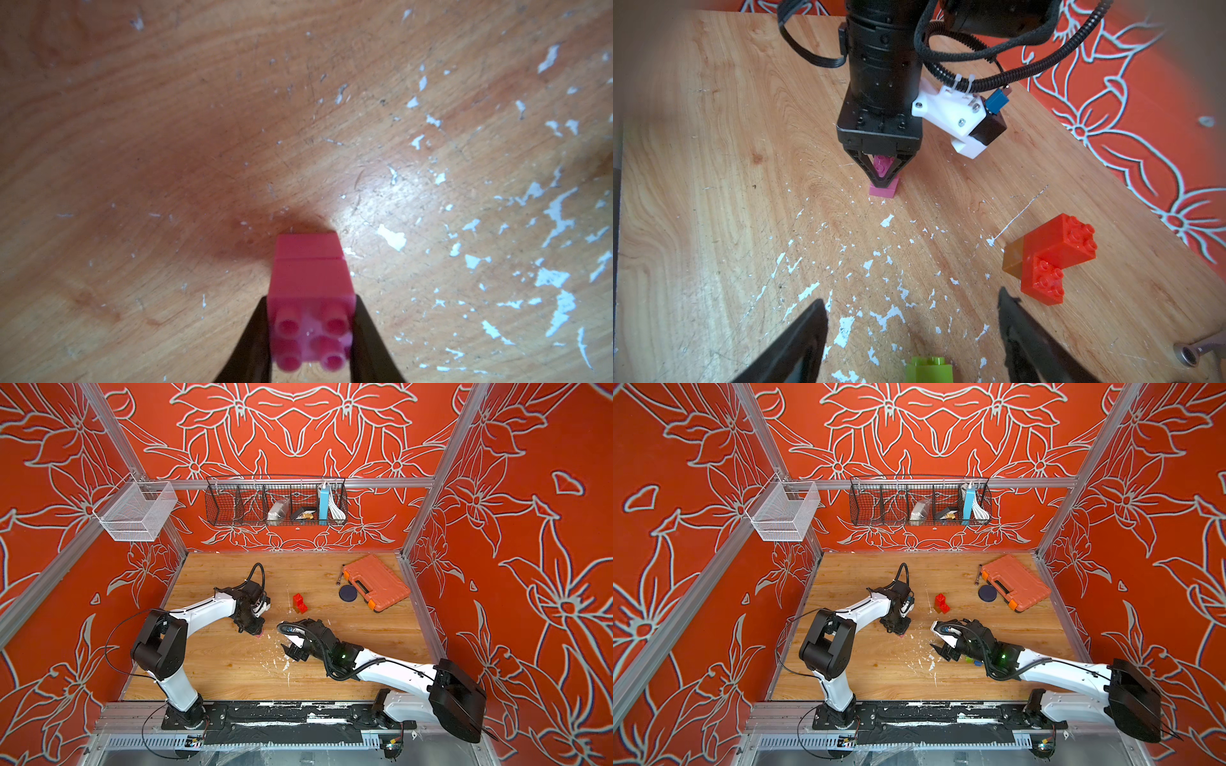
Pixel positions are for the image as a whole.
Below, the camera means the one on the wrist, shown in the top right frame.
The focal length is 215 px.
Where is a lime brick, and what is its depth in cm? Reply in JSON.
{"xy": [930, 368], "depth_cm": 17.6}
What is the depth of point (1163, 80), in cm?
38.5
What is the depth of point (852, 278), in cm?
22.2
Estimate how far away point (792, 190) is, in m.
0.256
